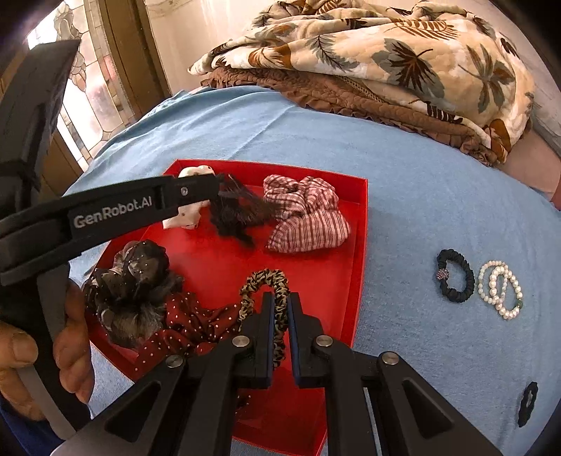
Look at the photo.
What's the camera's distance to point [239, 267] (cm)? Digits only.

18.9

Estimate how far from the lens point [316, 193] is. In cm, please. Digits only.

18.9

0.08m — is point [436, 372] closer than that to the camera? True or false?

false

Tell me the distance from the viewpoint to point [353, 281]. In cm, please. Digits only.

16.3

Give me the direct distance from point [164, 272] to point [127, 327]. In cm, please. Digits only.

5.6

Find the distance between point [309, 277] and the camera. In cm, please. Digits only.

17.7

